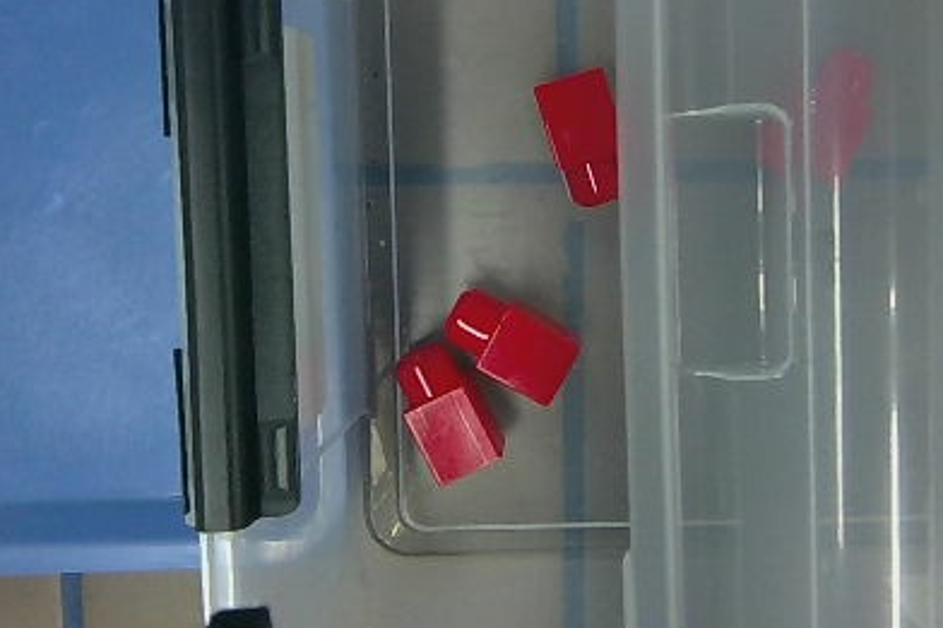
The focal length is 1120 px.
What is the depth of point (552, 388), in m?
0.482
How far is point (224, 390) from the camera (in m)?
0.343
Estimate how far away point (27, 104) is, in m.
0.512
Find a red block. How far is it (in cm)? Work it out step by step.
Pixel: (523, 352)
Endpoints: (450, 311), (567, 374)
Apparent span = sqrt((567 - 450)^2 + (374 - 311)^2) = 133 px
Physical span ≈ 5.8 cm
Depth = focal length * physical span / apparent span = 1120 * 5.8 / 133 = 48.8 cm
